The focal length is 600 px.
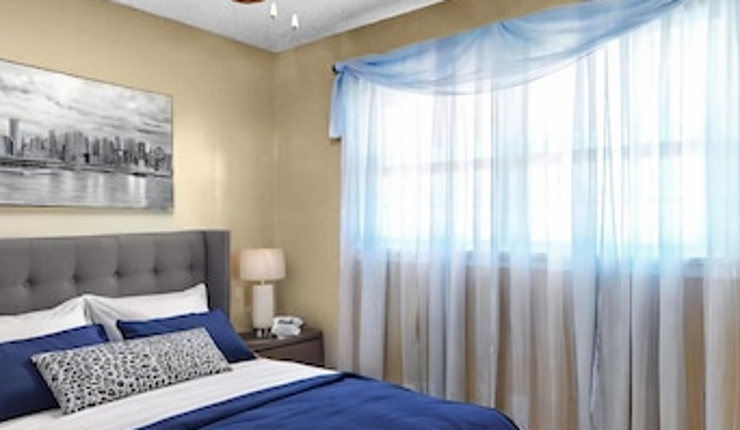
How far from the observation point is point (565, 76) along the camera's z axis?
2823 mm

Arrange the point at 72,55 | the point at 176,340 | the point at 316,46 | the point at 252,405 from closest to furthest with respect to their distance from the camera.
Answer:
1. the point at 252,405
2. the point at 176,340
3. the point at 72,55
4. the point at 316,46

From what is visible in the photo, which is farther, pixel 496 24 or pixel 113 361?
pixel 496 24

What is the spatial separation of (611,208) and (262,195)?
92.5 inches

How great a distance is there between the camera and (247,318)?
4.00 meters

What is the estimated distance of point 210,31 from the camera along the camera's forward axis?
12.6 ft

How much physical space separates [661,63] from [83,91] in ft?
9.26

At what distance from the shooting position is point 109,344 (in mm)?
2534

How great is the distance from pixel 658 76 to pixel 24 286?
9.97 ft

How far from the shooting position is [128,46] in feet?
11.3

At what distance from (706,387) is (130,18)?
3.41 metres

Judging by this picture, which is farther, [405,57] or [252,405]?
[405,57]

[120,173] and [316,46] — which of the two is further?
[316,46]

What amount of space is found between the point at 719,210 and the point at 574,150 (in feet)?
2.19

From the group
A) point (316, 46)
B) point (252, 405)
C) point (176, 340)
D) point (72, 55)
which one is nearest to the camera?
point (252, 405)

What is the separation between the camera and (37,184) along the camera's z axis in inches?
121

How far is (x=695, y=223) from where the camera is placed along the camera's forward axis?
2445mm

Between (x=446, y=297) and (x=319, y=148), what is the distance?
4.48 feet

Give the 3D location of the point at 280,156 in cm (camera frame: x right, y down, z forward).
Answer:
(-62, -40, 421)

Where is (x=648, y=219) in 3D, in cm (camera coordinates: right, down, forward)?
(120, 2, 255)

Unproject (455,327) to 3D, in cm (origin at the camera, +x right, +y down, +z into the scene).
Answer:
(45, 59, 315)

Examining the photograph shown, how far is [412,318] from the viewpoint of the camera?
338cm

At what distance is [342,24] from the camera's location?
147 inches
